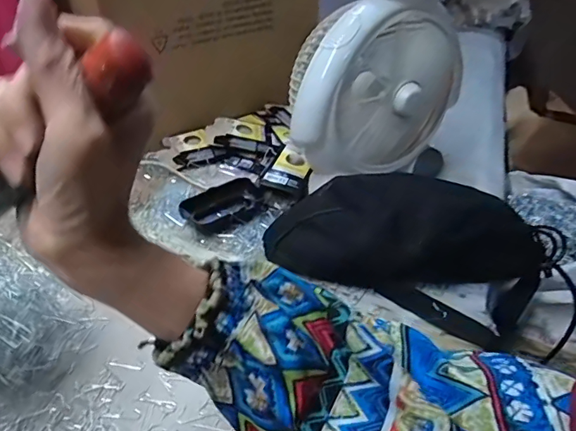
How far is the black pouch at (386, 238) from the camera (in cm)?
49.0
